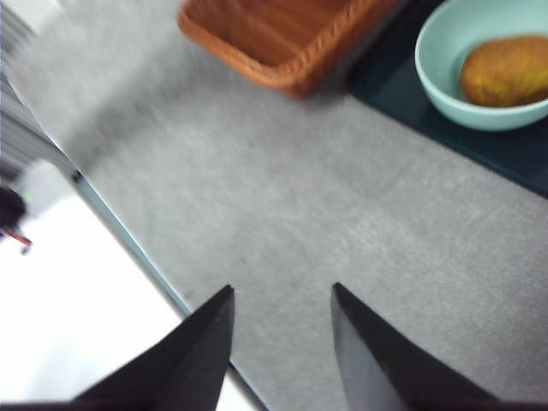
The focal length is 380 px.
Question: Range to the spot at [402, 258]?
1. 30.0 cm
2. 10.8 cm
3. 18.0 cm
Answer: 1.

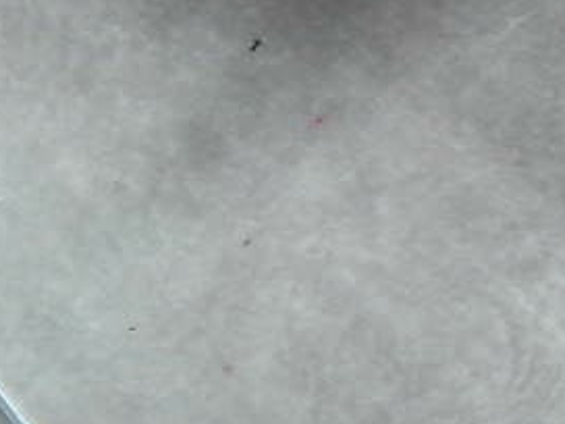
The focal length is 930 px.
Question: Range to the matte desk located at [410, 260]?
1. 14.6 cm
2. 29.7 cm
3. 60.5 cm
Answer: 2.

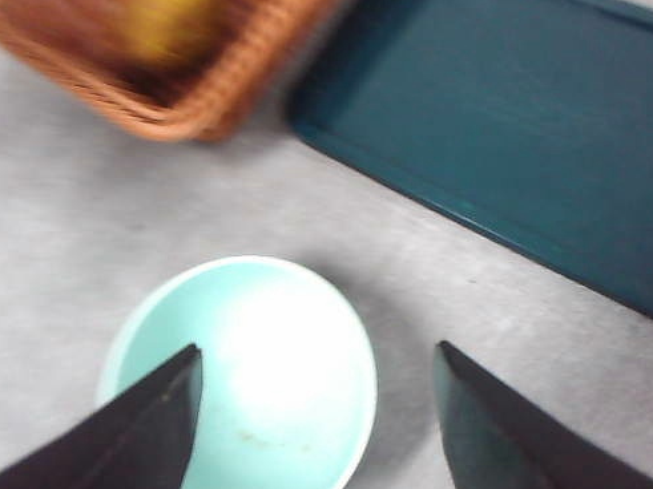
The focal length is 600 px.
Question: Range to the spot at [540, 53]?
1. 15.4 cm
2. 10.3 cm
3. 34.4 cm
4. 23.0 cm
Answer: 3.

